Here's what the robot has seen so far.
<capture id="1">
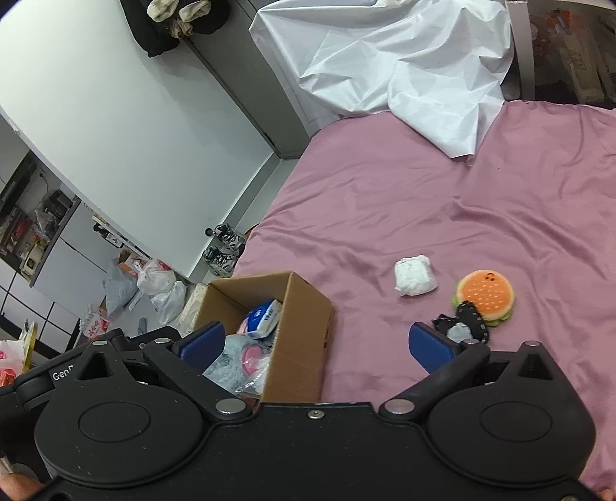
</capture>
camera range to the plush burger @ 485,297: 0.228 m
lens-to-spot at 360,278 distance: 0.358 m
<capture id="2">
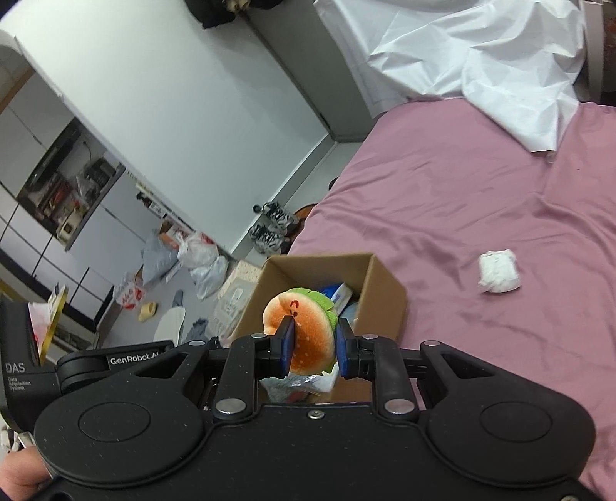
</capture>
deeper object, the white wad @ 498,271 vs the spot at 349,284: the spot at 349,284
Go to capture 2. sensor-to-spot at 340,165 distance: 1.467 m
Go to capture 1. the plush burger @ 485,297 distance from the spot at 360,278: 0.164 m
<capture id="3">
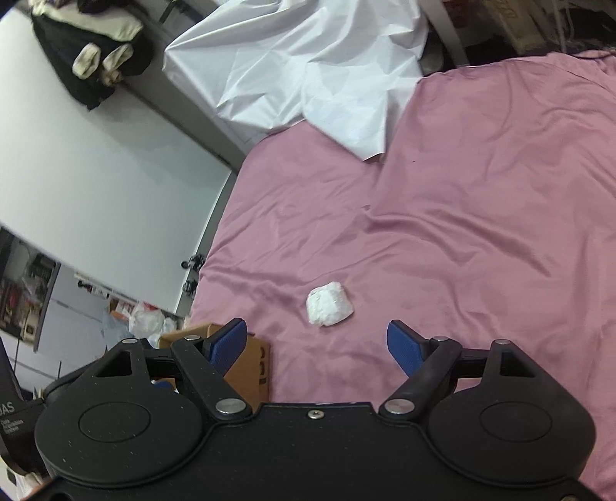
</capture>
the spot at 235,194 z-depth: 0.590 m
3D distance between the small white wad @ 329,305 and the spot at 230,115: 0.518 m
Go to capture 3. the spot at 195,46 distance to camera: 0.534 m
